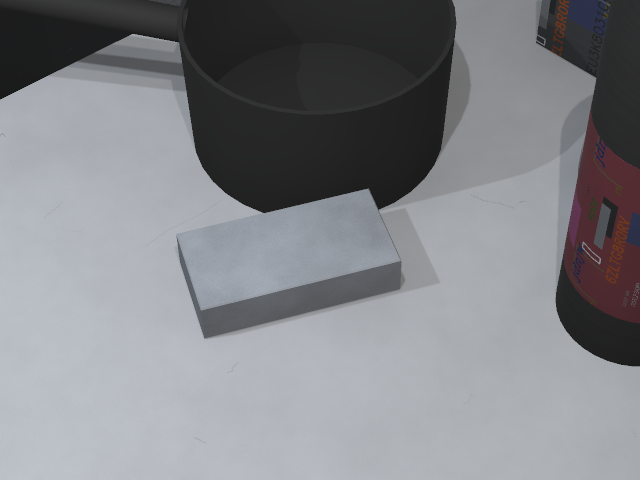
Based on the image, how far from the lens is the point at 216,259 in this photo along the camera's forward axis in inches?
32.15

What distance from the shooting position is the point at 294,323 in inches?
32.31

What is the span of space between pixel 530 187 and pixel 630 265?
163mm

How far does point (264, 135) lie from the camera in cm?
82.0

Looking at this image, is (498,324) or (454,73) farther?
(454,73)

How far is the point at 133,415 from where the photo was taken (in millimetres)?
780

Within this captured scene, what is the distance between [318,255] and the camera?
818 mm

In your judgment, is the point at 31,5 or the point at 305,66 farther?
the point at 305,66

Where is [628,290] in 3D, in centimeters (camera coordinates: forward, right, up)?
(75.1, 16.5, -2.7)

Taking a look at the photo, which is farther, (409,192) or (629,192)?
(409,192)

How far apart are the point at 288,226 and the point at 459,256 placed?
0.11 m

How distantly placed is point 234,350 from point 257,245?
64mm

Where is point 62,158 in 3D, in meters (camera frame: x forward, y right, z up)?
(0.910, -0.167, 0.053)

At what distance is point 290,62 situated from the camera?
3.155 feet

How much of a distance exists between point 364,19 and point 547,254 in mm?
215

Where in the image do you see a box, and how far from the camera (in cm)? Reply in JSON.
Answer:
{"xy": [288, 262], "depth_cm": 81.5}

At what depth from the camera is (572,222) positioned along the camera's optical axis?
30.24 inches

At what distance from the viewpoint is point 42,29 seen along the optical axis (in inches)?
69.93
